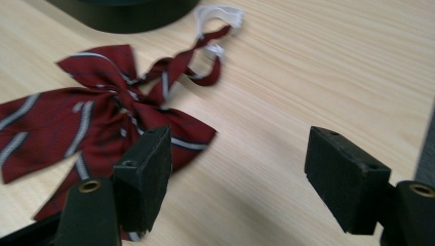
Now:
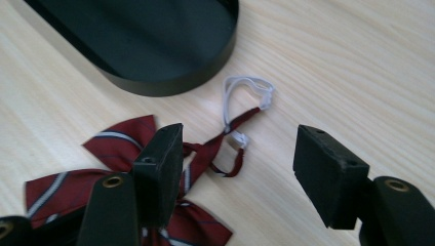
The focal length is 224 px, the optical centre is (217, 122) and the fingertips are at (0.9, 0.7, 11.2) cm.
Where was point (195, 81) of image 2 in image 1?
[170, 15]
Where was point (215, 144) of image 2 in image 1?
[189, 55]
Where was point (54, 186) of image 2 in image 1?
[25, 107]
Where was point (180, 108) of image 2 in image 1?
[156, 39]
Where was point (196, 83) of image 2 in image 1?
[171, 19]
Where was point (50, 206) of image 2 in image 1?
[19, 126]
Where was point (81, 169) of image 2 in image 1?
[54, 90]
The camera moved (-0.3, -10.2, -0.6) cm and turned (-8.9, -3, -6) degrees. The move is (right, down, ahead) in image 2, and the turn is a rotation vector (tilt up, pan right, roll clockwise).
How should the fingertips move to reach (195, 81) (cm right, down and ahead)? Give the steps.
Match in image 1: (170, 15)
Lens distortion: small
Without the rotation = (170, 15) rotated by (8.9, 3, 6) degrees = (193, -35)
Parallax in y = -35 − 81 = -116 px
Pixels from centre = -35 − 122 = -157 px
Depth = (focal length × move down − pixels from centre × move ahead) ÷ parallax = (224 × (-10.2) − (-157) × (-0.6)) ÷ (-116) = (-2284.8 − 94.2) ÷ (-116) = -2379 ÷ (-116) = 20.5 cm
Right of the camera = (x − centre x) × depth ÷ focal length = (195 − 217) × 20.5 ÷ 224 = -2.0 cm
Down from the camera = (y − centre y) × depth ÷ focal length = (81 − 122) × 20.5 ÷ 224 = -3.8 cm
Offset = (right, down, depth) − fingertips = (-2.0, -3.8, 20.5) − (0.9, 0.7, 11.2) = (-2.9, -4.5, 9.3) cm
Would the fingertips close on that exact spot? no
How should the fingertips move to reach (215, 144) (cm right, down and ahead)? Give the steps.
Match in image 1: (189, 55)
Lens distortion: small
Without the rotation = (189, 55) rotated by (8.9, 3, 6) degrees = (209, 13)
Parallax in y = 13 − 144 = -131 px
Pixels from centre = 13 − 122 = -109 px
Depth = (focal length × move down − pixels from centre × move ahead) ÷ parallax = (224 × (-10.2) − (-109) × (-0.6)) ÷ (-131) = (-2284.8 − 65.4) ÷ (-131) = -2350.2 ÷ (-131) = 17.9 cm
Right of the camera = (x − centre x) × depth ÷ focal length = (215 − 217) × 17.9 ÷ 224 = -0.2 cm
Down from the camera = (y − centre y) × depth ÷ focal length = (144 − 122) × 17.9 ÷ 224 = 1.8 cm
Offset = (right, down, depth) − fingertips = (-0.2, 1.8, 17.9) − (0.9, 0.7, 11.2) = (-1.1, 1.1, 6.7) cm
Would the fingertips close on that exact spot? no
